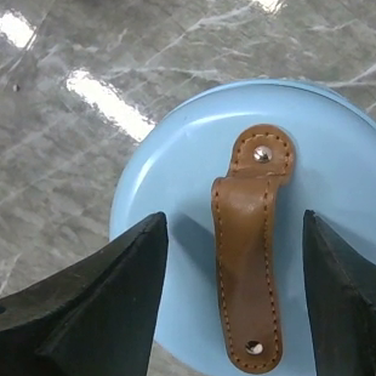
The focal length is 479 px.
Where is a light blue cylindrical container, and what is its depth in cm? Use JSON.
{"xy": [361, 193], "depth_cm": 14.9}
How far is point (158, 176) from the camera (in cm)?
15.8
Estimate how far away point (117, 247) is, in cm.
11.2
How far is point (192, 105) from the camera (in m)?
0.158
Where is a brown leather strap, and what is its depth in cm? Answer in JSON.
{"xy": [249, 266], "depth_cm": 14.3}
